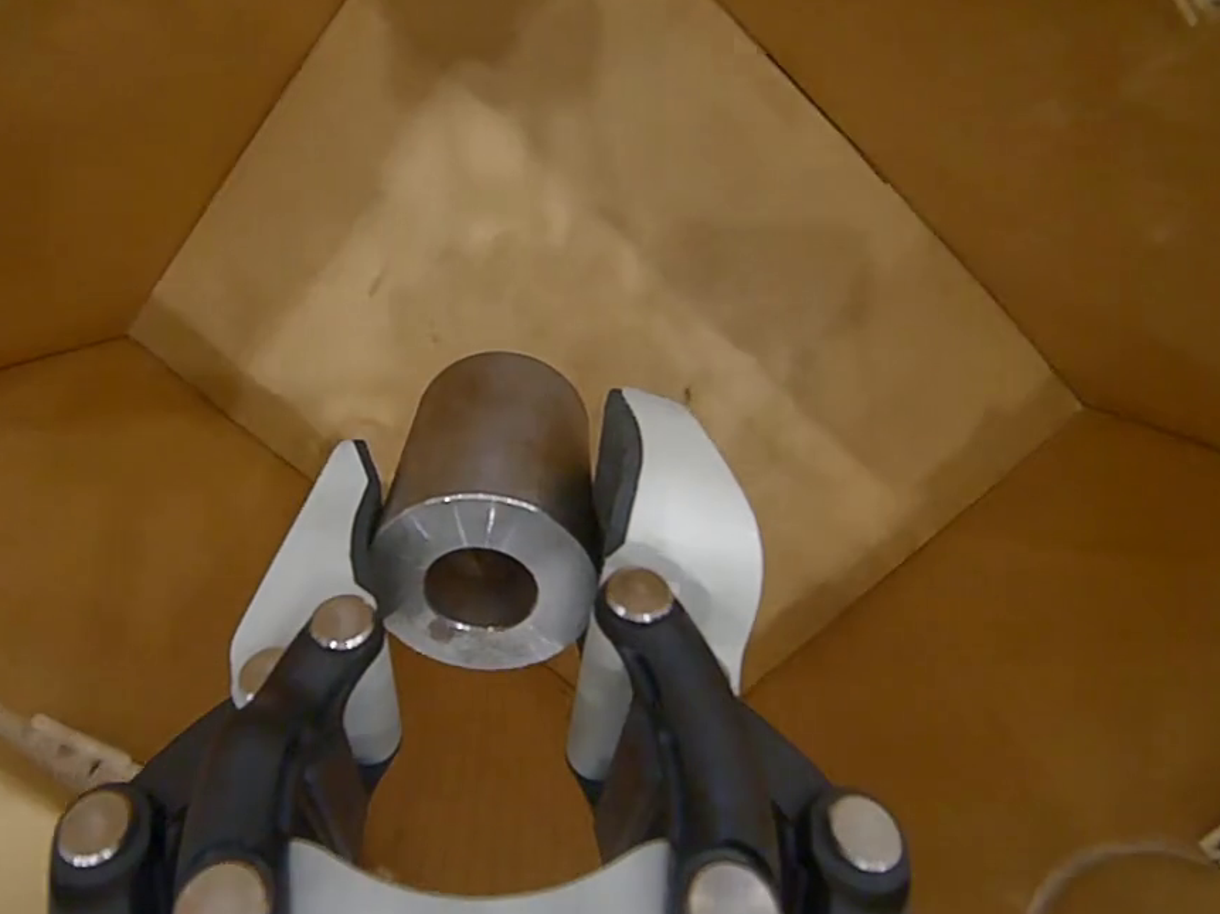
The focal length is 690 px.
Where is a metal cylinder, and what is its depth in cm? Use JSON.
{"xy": [489, 533], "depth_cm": 10.1}
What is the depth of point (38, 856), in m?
0.137
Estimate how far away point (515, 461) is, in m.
0.106
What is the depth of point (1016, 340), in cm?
25.2
